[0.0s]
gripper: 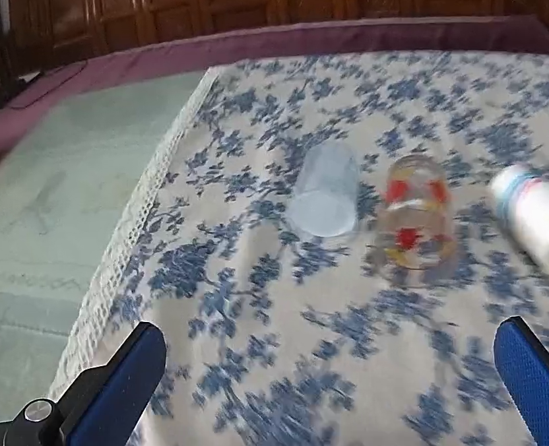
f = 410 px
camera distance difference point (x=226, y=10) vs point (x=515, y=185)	93.1 cm
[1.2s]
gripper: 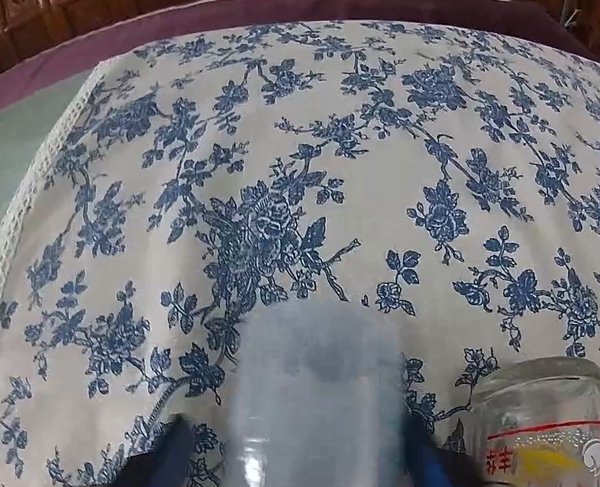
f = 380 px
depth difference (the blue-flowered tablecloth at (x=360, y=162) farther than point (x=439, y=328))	6.3 cm
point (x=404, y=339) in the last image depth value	15.4 cm
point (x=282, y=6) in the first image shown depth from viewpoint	118.1 cm
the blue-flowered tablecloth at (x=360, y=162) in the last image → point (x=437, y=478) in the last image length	17.5 cm
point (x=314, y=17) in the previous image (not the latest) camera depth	117.9 cm
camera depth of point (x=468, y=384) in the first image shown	23.5 cm
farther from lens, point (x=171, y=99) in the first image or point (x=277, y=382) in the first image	point (x=171, y=99) in the first image
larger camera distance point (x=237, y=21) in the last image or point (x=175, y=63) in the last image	point (x=237, y=21) in the last image
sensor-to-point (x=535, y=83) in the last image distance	28.4 cm
